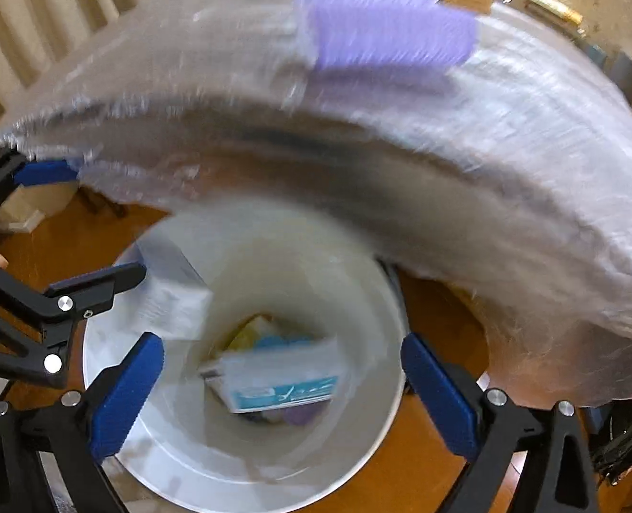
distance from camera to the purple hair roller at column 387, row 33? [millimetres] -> 80
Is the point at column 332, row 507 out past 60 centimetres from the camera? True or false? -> False.
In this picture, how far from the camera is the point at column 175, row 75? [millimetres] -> 102
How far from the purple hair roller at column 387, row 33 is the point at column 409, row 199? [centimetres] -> 6.1
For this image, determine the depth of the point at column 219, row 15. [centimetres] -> 14.4
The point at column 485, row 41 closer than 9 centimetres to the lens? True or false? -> False.
